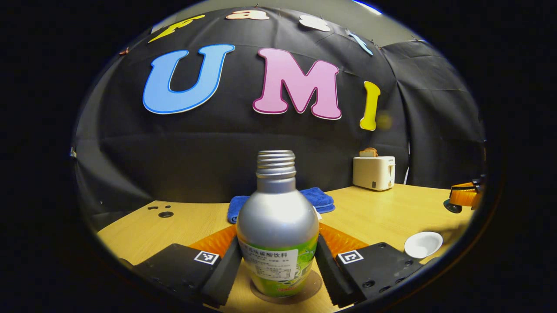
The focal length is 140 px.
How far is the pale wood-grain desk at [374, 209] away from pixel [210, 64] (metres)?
I get 0.758 m.
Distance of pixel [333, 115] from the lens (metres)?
I'd estimate 0.503 m.
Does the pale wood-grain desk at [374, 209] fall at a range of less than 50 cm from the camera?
yes
